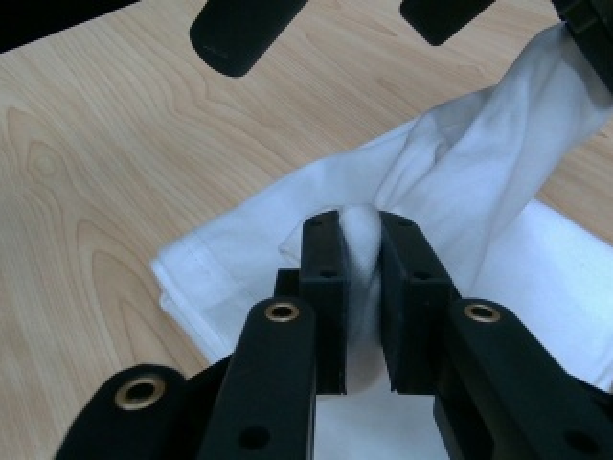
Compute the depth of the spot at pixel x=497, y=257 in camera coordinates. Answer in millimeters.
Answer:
205
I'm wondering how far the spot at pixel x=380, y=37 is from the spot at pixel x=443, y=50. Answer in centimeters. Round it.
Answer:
5
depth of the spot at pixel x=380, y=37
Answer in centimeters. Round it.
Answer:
35
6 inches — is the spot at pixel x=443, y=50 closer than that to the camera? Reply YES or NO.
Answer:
NO
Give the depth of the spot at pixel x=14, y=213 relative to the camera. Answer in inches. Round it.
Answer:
10
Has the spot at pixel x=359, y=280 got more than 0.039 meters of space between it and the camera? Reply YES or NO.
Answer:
YES
